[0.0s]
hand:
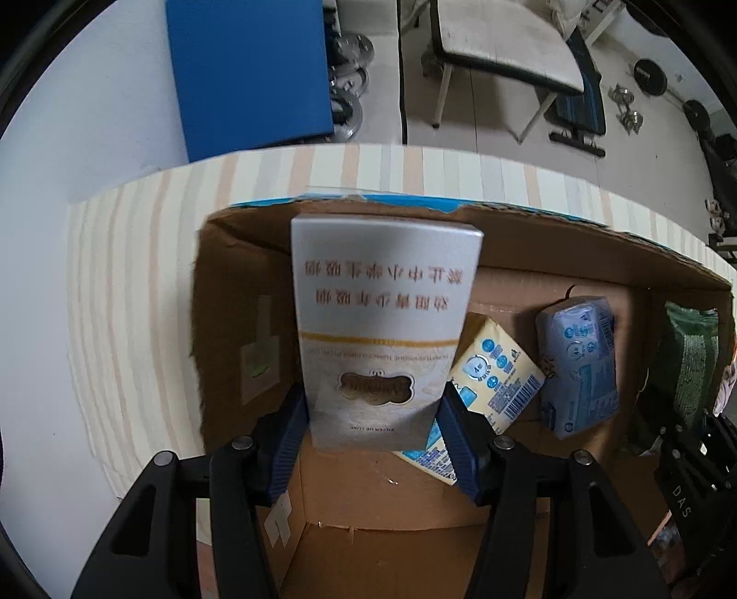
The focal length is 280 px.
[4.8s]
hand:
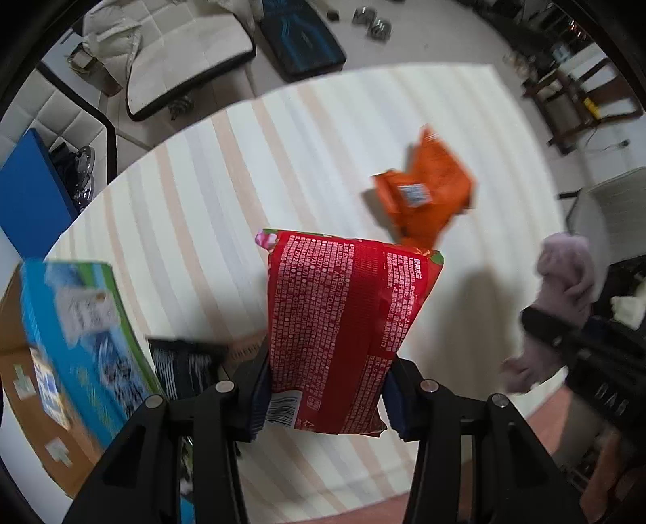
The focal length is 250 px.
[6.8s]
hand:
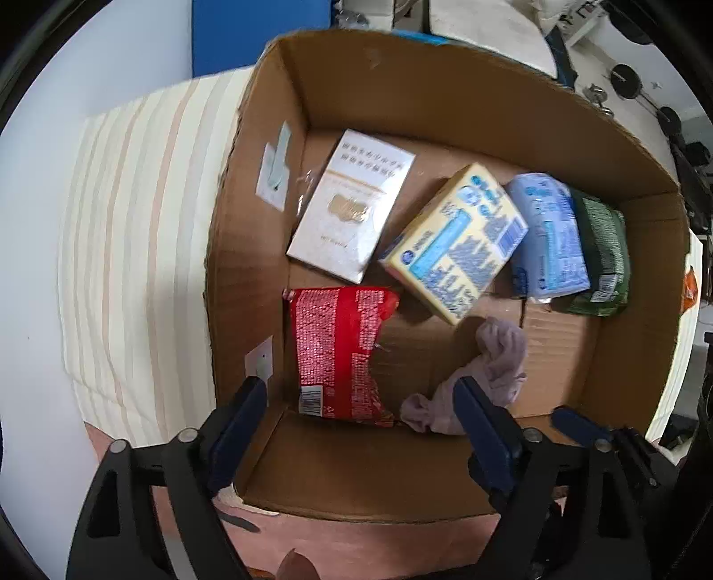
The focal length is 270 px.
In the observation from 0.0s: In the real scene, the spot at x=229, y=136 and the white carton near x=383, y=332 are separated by 52.6cm, point to point.
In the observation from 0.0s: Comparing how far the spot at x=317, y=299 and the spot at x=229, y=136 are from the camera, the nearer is the spot at x=317, y=299.
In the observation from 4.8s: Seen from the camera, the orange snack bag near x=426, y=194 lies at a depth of 15.1cm.
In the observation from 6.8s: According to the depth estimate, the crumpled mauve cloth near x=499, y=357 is 17.3cm from the camera.
